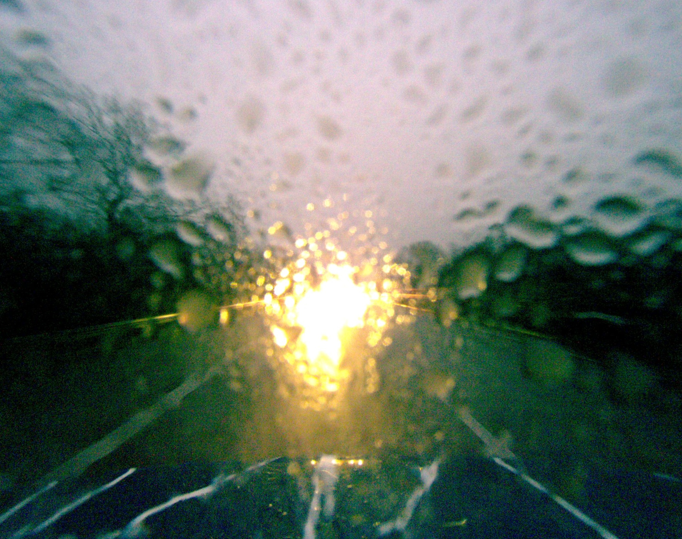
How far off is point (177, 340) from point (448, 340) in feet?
30.4

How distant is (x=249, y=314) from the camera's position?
2313 centimetres

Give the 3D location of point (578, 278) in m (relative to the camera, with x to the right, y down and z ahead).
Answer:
(33.60, 1.38, 48.00)

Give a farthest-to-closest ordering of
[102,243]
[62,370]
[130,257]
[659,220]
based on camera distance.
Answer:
[659,220] > [130,257] > [102,243] > [62,370]

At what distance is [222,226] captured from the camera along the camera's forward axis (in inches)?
2799

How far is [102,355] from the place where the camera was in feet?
29.0

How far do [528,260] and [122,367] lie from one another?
72.3m

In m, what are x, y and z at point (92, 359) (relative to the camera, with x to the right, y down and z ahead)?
(-6.62, 2.39, 8.37)

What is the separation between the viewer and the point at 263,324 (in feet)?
54.2

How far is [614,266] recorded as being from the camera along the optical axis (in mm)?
52872

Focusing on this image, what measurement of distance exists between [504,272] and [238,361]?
63991 millimetres

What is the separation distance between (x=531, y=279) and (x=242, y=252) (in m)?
57.1

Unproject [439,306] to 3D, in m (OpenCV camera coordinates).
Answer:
(6.59, 2.52, 22.25)

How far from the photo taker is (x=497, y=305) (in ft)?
45.9

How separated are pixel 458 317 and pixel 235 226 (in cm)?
6521

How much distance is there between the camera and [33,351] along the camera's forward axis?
274 inches

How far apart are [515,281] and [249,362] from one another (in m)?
61.0

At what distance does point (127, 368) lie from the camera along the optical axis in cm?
732

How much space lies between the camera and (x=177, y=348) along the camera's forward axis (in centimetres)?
989

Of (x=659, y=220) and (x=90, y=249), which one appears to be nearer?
(x=90, y=249)

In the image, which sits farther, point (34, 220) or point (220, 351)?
point (34, 220)

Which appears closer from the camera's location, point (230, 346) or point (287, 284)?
point (230, 346)

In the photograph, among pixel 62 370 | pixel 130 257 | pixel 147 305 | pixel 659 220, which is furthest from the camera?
pixel 659 220
